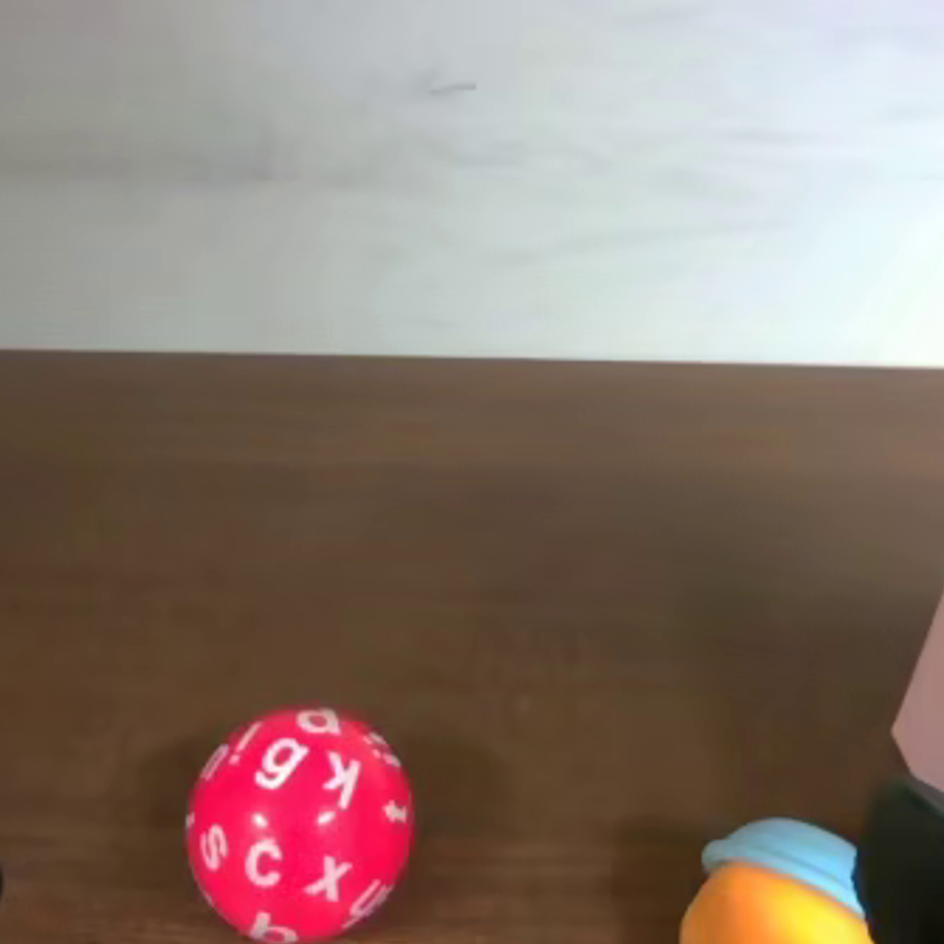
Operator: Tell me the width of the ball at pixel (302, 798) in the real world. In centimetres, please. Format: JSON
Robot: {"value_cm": 6.1}
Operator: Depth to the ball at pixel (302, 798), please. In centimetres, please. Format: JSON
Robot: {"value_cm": 23.9}
